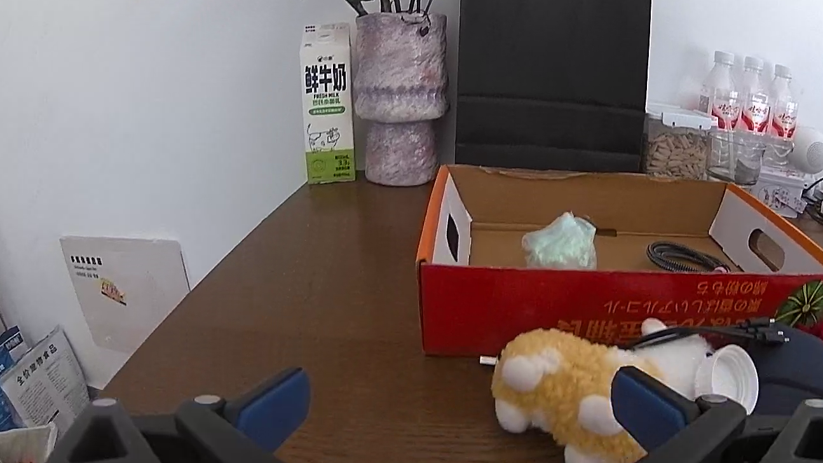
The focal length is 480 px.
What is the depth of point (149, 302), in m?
0.932
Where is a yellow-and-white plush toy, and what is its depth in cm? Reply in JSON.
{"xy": [551, 377], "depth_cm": 23.2}
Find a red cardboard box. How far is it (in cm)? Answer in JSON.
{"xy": [481, 297], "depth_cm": 29.6}
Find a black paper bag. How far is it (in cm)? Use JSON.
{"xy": [555, 35], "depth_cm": 56.8}
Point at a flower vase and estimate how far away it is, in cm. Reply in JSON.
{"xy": [400, 84], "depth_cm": 59.3}
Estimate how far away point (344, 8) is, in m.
0.665
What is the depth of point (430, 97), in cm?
61.6
